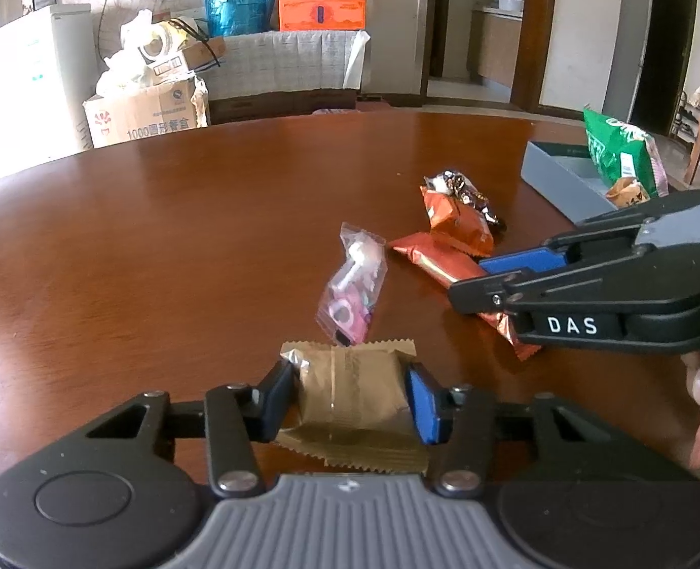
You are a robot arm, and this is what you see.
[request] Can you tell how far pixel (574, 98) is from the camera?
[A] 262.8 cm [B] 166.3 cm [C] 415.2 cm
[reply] [A]
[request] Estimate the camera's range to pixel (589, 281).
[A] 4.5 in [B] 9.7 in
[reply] [A]
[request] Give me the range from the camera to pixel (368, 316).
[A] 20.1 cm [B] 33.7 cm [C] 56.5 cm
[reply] [A]
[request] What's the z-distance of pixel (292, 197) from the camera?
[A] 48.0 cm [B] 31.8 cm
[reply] [B]
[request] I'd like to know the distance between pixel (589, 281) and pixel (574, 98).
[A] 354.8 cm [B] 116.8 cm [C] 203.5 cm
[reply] [A]
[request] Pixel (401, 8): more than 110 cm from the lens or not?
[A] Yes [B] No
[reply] [A]
